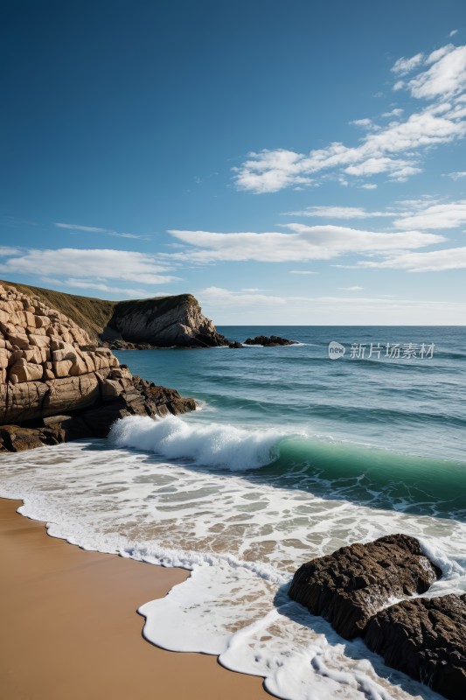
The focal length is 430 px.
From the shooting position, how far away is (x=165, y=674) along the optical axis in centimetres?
430

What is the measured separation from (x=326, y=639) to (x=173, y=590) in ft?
7.18

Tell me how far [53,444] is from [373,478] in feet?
35.9

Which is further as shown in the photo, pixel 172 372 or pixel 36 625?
pixel 172 372

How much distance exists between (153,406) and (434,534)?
1265cm

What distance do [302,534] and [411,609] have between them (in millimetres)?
3439

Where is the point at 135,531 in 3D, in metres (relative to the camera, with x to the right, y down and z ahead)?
(-1.84, 3.45, 8.09)

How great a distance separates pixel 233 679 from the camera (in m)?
4.28

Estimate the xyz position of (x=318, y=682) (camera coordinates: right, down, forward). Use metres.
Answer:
(0.86, 3.33, 4.27)

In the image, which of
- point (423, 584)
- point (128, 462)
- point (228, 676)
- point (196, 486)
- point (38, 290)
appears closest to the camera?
point (228, 676)

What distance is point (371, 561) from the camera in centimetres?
588

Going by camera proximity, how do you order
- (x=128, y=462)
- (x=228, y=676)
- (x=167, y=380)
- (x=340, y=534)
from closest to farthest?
(x=228, y=676) < (x=340, y=534) < (x=128, y=462) < (x=167, y=380)

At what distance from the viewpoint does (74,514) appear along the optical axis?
895cm

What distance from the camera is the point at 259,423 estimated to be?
18750 mm

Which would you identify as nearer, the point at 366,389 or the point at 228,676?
the point at 228,676

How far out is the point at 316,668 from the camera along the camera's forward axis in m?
4.46

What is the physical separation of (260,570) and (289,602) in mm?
943

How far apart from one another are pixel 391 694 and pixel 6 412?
1428 cm

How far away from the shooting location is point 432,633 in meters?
4.45

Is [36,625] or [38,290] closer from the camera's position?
[36,625]

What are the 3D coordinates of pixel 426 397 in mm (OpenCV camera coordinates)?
(10695, 2637, 23578)

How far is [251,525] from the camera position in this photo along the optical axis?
856cm

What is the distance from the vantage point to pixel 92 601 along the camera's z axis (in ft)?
18.6
